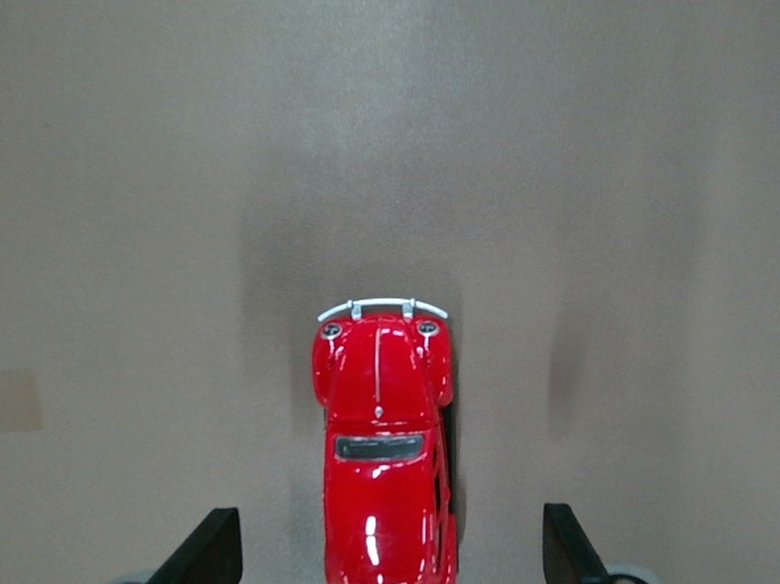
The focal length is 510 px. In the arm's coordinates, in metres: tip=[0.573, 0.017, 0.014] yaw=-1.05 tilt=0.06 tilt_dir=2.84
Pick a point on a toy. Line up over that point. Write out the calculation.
Toy: at (380, 362)
Where the gripper would land: (394, 516)
Offset right in the picture ≈ -0.003 m
Offset up in the picture ≈ 0.051 m
Picture right, in the arm's axes = (cos(yaw), sin(yaw)) = (cos(-1.05), sin(-1.05)) = (0.498, -0.867)
Picture up, in the arm's axes = (-sin(yaw), cos(yaw)) = (0.867, 0.498)
Move = offset right × picture right + offset up × picture up = -0.003 × (0.498, -0.867) + 0.051 × (0.867, 0.498) = (0.043, 0.028) m
Goal = tip + move = (0.573, 0.017) + (0.043, 0.028) = (0.616, 0.045) m
Length of the move = √(0.043² + 0.028²) = 0.051 m
Lined up before the move (within 0.02 m)? 0.051 ≥ 0.02, so no
